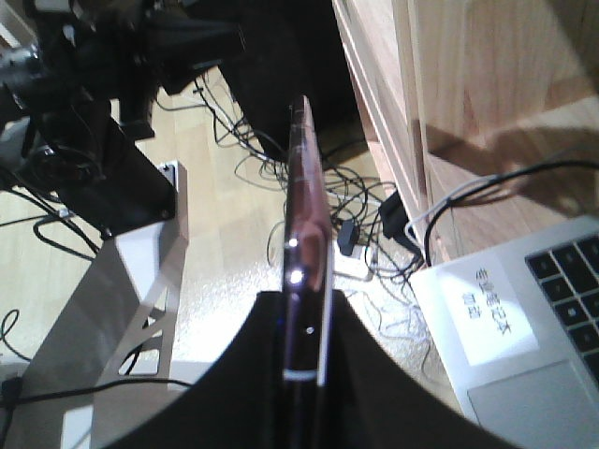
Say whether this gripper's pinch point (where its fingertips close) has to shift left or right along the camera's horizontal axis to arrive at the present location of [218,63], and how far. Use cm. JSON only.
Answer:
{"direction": "left", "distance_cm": 7.0}

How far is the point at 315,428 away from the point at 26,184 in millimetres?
425

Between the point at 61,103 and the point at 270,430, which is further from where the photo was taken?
the point at 61,103

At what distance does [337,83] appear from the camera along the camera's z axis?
1.378 m

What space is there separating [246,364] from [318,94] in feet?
4.471

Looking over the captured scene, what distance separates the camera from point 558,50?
37.8cm

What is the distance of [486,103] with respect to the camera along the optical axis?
0.411 metres

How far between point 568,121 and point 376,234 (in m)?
0.856

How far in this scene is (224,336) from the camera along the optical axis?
123.3 centimetres

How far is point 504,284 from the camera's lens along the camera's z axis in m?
0.357

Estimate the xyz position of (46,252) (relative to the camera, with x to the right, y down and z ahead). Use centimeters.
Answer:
(-86.6, 13.0, 157.4)

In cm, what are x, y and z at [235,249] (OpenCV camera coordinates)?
(-20.3, 10.7, 137.6)

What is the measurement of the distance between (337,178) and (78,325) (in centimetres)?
101.5

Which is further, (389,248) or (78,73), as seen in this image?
(389,248)

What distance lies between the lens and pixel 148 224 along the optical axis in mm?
506

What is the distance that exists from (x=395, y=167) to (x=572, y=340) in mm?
425

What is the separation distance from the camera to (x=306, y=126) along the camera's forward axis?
14.3 cm

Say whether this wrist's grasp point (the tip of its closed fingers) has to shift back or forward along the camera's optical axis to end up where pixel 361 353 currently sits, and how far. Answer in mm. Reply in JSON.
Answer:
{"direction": "back", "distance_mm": 34}

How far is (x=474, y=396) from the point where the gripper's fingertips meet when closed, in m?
0.257

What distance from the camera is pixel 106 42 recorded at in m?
0.346

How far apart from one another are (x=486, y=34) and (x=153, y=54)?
249 millimetres

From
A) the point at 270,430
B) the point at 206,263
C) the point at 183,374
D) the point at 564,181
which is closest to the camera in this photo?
the point at 270,430

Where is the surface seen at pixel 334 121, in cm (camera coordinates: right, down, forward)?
(9.7, -29.5, 149.1)

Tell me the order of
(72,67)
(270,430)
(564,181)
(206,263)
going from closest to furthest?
1. (270,430)
2. (72,67)
3. (564,181)
4. (206,263)

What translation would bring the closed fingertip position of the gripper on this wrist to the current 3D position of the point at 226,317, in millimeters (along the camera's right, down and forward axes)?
(-211, 253, 1142)

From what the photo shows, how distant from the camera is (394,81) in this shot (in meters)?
0.503

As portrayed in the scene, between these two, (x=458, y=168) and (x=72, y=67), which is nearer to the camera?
(x=72, y=67)
